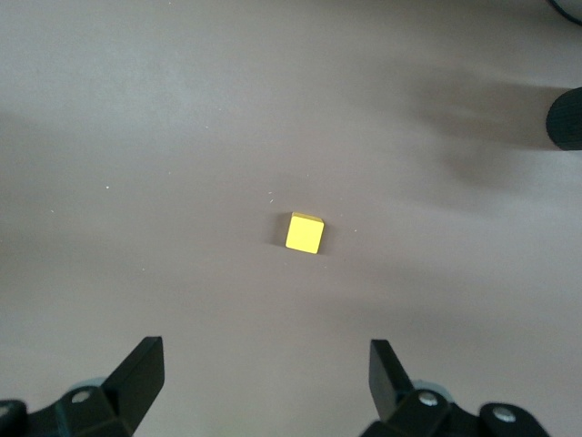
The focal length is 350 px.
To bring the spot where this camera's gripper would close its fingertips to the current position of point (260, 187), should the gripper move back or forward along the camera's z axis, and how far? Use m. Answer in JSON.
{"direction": "forward", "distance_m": 0.409}

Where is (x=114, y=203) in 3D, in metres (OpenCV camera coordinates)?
(-0.294, -0.027, 0.575)

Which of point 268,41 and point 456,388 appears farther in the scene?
point 456,388

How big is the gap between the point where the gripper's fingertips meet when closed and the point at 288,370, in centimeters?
50.7

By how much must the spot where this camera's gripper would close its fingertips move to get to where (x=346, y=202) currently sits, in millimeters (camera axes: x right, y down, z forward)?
(99, -88, 414)

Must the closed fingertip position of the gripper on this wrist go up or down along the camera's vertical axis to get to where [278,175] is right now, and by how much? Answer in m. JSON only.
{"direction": "up", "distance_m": 0.132}

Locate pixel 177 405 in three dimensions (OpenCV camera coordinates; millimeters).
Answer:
(-210, 338, 636)

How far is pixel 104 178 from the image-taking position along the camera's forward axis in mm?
568

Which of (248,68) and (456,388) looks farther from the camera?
(456,388)

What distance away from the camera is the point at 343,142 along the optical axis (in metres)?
0.562

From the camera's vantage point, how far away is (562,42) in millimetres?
539

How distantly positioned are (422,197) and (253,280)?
12.36 inches

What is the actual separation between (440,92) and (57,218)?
65.4cm

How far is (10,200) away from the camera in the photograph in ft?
1.879

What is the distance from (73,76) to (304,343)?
575 mm

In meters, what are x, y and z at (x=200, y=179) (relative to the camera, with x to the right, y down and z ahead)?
(-0.150, -0.065, 0.570)

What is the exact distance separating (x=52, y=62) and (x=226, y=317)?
49.1cm

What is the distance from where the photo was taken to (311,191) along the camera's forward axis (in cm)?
57.4

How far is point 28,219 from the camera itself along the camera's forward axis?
1.897ft

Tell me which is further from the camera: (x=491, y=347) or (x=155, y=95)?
(x=491, y=347)

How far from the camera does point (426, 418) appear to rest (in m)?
0.096

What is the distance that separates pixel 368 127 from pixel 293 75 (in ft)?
0.472

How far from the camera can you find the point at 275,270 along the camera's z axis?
596 mm

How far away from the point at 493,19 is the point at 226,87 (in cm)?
42.2

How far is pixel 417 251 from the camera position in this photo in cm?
59.2
